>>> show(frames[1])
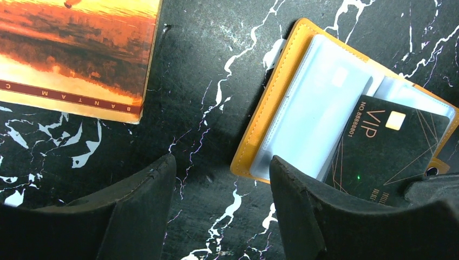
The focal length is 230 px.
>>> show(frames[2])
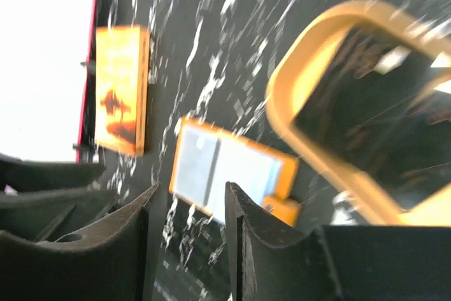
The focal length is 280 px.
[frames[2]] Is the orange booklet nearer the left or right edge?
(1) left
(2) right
1
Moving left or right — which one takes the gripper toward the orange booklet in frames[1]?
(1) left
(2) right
1
